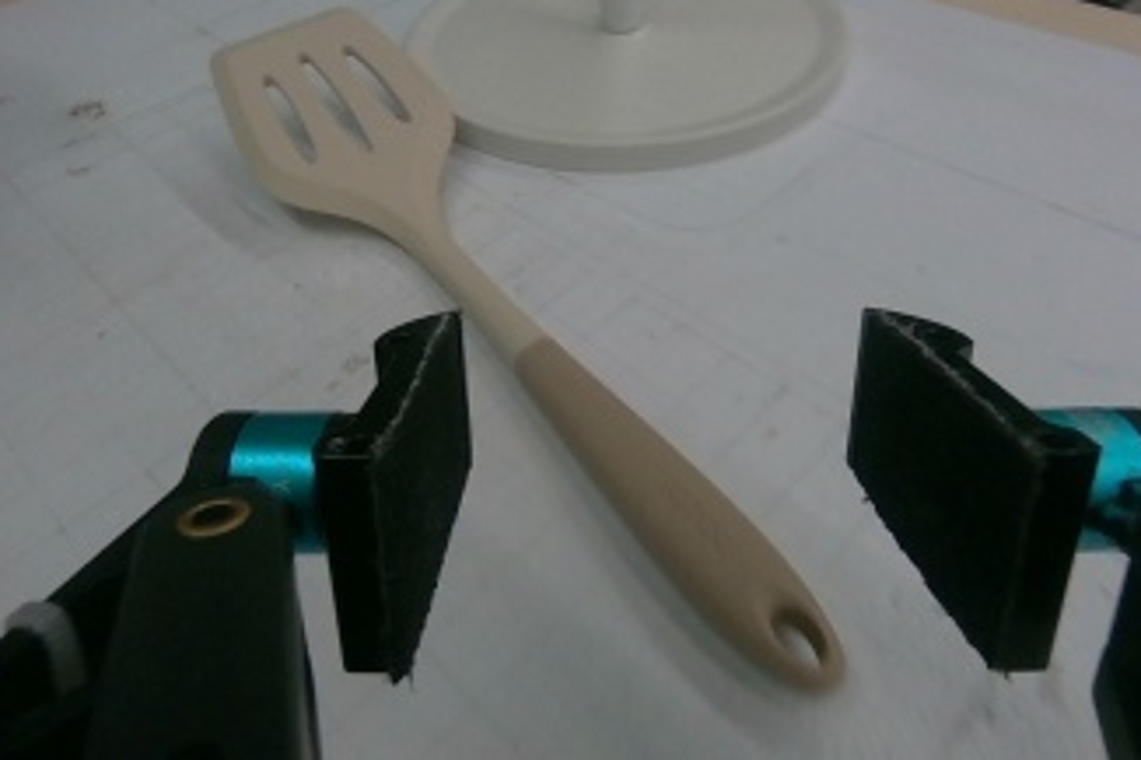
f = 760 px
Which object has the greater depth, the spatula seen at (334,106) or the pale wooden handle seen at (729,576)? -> spatula
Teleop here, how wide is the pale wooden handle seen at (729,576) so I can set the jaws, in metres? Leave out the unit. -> 0.023
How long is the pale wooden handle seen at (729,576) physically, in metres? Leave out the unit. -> 0.117
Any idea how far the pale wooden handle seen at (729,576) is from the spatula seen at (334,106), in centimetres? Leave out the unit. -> 23.5
